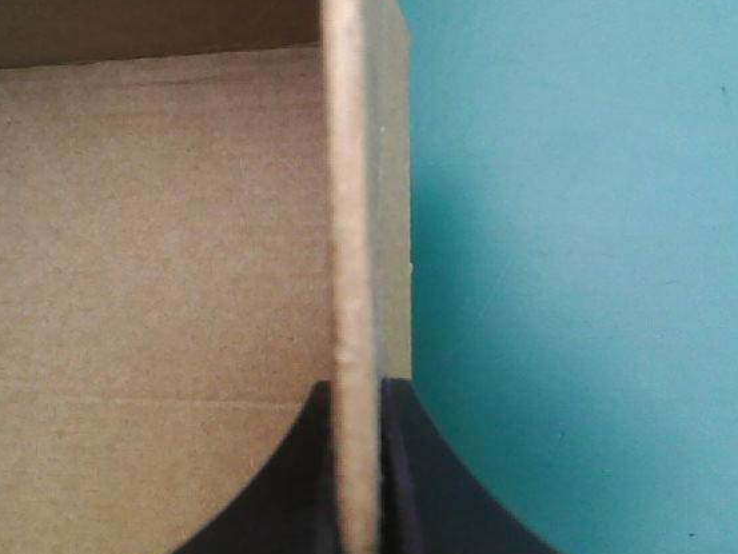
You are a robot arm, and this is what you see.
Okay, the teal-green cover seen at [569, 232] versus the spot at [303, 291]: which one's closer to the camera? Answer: The spot at [303, 291], by the look of it.
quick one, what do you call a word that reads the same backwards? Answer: A palindrome
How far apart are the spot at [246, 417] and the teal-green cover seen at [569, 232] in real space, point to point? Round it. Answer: It's about 12 cm.
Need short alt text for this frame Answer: Gripper straddling a cardboard wall over teal
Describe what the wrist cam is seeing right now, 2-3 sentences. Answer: The camera looks down past the upright wall of an open brown cardboard container, with its bare inside on the left. A plain teal surface fills the right side. Dark gripper parts show at the bottom, on either side of the wall.
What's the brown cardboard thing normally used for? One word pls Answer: Storage
